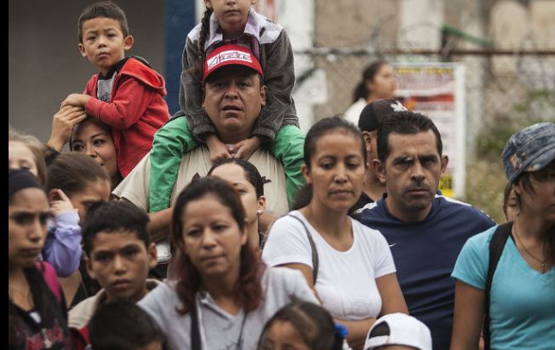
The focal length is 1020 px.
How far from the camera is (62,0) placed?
9881 mm

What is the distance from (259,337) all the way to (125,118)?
186cm

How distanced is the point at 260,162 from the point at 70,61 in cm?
529

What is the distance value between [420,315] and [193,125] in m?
1.31

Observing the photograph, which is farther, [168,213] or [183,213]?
[168,213]

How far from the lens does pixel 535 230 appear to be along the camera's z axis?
3.84 metres

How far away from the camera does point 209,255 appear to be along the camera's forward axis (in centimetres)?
342

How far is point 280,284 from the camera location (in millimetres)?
3535

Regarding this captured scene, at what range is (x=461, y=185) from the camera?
1107 cm

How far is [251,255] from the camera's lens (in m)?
3.56

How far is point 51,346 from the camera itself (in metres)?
3.26

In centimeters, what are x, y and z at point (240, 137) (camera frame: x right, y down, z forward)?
(-17, -17, 460)

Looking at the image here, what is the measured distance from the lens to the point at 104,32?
5.09 m

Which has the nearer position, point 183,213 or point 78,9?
point 183,213

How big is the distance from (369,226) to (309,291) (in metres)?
0.93

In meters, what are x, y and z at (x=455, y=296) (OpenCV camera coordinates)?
(0.68, 0.47, 3.93)

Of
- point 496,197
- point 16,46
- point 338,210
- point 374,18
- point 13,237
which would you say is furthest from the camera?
point 374,18

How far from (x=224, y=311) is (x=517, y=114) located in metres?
15.8

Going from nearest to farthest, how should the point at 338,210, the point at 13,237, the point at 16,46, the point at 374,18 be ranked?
1. the point at 13,237
2. the point at 338,210
3. the point at 16,46
4. the point at 374,18

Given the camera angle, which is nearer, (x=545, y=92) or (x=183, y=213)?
(x=183, y=213)

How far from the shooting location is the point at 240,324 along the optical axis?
3431mm

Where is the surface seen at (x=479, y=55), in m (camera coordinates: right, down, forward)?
(2.10, -1.24, 10.65)

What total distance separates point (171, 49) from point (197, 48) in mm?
3244
